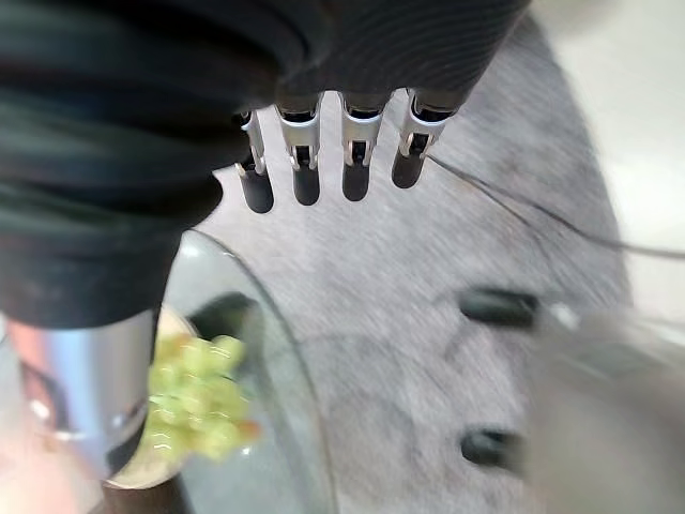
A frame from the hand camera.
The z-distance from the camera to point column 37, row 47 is 3.4 centimetres.
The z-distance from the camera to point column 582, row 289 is 57.0 centimetres.
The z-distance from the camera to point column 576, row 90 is 59.6 centimetres.
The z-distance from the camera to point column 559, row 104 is 60.2 centimetres.
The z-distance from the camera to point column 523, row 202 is 60.6 centimetres.
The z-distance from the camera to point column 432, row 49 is 7.3 centimetres.
